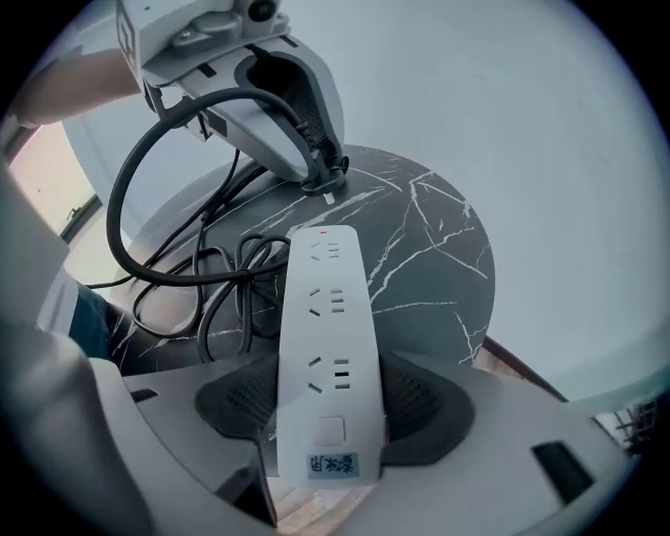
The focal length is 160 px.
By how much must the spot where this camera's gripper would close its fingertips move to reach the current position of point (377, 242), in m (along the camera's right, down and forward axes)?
(0.055, -0.084, 0.066)

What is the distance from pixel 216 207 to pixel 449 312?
35.4cm

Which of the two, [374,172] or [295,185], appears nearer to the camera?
[295,185]

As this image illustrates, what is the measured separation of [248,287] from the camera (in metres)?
0.109

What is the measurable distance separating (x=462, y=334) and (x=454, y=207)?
22.2cm

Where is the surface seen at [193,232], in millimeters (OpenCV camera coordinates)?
(-227, -59, 199)

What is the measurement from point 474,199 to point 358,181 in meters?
0.411

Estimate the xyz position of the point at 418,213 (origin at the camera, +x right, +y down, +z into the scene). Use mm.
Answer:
(123, -84, 209)

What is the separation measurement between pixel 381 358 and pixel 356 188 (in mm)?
256

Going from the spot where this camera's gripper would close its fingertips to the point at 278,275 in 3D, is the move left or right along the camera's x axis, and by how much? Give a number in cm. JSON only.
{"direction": "left", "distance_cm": 4.6}

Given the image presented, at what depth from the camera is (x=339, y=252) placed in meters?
0.115

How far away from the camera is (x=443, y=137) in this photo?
32.1cm

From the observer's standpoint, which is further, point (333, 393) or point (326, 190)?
point (326, 190)

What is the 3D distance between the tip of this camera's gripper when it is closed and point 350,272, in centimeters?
5.4

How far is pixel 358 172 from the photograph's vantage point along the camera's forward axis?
0.987 ft

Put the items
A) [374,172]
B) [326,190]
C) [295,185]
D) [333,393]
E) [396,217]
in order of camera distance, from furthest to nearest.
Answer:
1. [374,172]
2. [295,185]
3. [396,217]
4. [326,190]
5. [333,393]

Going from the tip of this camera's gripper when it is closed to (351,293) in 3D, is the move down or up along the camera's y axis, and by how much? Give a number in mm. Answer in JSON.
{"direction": "up", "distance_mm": 38}

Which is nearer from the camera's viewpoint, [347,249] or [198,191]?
[347,249]

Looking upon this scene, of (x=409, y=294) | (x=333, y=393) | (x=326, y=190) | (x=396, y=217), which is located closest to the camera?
(x=333, y=393)

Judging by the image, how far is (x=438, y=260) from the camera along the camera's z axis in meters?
0.156

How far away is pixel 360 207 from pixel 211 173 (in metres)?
0.511

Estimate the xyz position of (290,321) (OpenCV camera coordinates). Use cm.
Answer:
(-2.7, 3.2, 9.3)

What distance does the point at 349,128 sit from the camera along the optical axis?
45.8cm

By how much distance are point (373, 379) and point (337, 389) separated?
0.020 meters

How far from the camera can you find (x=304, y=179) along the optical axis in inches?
3.61

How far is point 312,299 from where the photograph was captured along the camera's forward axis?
9.9cm

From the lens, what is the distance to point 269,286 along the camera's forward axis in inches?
5.54
